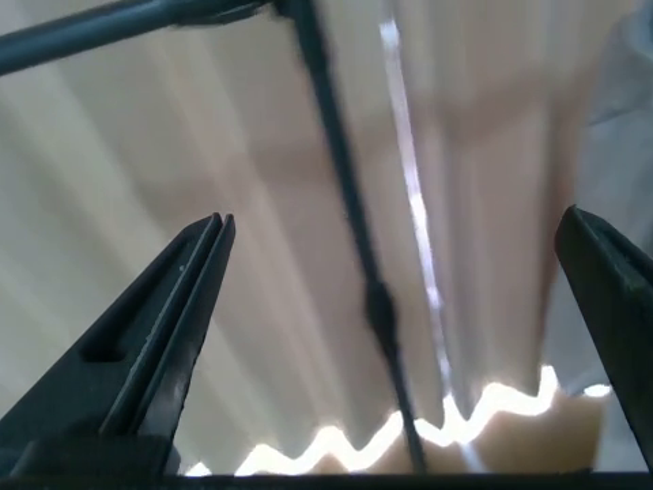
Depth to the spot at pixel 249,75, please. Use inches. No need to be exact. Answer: Approximately 20 in
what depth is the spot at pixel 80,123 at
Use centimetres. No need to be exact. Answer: Approximately 53 cm
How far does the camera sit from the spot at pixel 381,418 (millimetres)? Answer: Approximately 989 mm
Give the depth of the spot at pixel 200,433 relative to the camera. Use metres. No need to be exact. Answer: Approximately 0.96 m
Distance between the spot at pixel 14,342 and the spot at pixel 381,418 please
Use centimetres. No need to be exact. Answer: Approximately 72 cm
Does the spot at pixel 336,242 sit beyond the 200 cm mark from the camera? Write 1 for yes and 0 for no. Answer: 0
